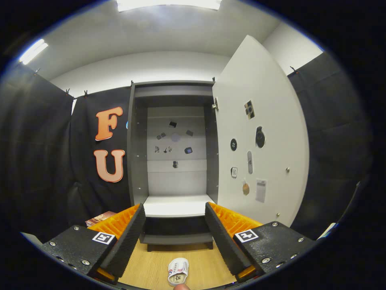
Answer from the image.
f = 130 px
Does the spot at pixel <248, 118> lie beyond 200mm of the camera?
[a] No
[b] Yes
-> [b]
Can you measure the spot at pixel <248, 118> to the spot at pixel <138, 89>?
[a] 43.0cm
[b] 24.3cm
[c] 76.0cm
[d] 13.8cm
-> [a]
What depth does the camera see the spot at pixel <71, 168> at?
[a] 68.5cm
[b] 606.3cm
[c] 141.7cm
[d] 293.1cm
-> [a]
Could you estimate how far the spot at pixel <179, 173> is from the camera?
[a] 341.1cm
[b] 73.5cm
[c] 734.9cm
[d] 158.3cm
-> [b]
